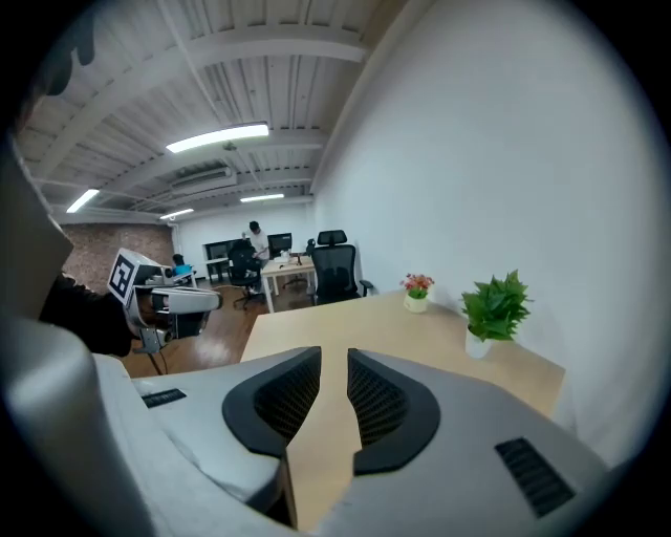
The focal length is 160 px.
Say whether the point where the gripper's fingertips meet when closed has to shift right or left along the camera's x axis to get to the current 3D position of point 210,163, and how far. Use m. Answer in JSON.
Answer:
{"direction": "left", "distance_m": 4.067}

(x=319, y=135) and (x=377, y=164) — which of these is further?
(x=319, y=135)

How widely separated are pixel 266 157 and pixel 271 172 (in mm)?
1295

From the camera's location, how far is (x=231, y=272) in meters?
4.385

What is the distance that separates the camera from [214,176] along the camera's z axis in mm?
4467

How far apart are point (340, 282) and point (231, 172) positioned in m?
5.549

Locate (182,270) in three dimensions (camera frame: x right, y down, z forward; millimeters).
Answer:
(-5179, -31, 4537)

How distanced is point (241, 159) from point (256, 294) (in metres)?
4.638

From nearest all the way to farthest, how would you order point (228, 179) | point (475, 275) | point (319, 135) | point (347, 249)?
point (475, 275), point (347, 249), point (319, 135), point (228, 179)

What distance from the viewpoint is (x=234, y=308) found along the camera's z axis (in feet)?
14.324

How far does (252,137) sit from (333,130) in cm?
216.2

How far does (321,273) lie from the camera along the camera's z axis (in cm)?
248.7

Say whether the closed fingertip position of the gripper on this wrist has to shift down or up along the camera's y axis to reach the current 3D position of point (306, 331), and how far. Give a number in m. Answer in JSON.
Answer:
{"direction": "down", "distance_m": 0.281}

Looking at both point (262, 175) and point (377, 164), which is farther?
point (262, 175)

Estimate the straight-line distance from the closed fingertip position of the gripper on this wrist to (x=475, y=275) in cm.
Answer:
115.6

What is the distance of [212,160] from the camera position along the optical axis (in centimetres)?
405.7

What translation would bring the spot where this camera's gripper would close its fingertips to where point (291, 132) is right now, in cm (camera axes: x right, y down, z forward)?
(-90.9, -364.2, 319.4)

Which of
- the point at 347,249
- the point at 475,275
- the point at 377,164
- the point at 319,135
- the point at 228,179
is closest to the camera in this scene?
the point at 475,275

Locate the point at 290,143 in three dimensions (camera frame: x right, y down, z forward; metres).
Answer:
(-0.939, -3.298, 3.395)

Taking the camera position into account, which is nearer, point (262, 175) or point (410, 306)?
point (410, 306)

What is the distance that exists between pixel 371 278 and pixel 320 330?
1621 millimetres

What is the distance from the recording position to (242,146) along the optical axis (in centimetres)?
316.2

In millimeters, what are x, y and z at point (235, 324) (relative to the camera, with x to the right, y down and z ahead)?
(-2256, 1320, 3478)

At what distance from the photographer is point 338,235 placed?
2.501m

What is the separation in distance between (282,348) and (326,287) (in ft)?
5.862

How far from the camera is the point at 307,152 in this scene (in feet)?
15.672

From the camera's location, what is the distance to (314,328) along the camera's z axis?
33.90 inches
